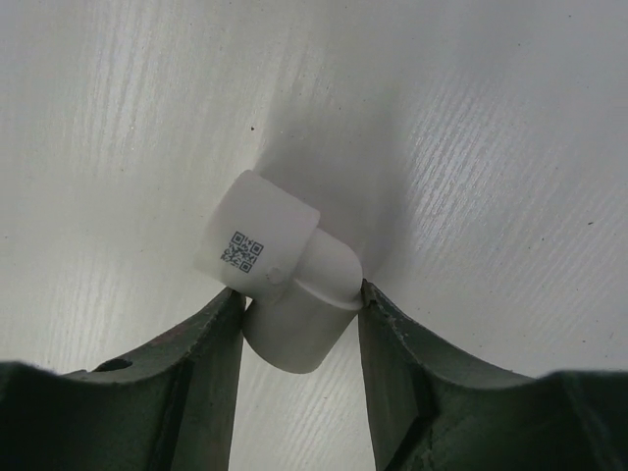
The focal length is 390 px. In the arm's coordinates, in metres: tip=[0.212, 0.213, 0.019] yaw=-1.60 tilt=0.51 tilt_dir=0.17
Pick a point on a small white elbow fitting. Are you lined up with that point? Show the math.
Small white elbow fitting: pixel (265, 247)
Where the gripper would land: (304, 290)
Error right in the image ≈ -0.007 m
Error up in the image ≈ 0.030 m
Image right, in the arm's axes = (cos(yaw), sin(yaw)) = (cos(-1.60), sin(-1.60)) = (-0.029, -1.000)
Image up, in the arm's axes = (-sin(yaw), cos(yaw)) = (1.000, -0.029)
Move = error right × image right + error up × image up = -0.007 × (-0.029, -1.000) + 0.030 × (1.000, -0.029) = (0.030, 0.006) m
New position = tip + move = (0.212, 0.213) + (0.030, 0.006) = (0.242, 0.219) m
Distance to move = √(0.030² + 0.006²) = 0.031 m
Lined up (within 0.02 m)? 0.031 ≥ 0.02, so no
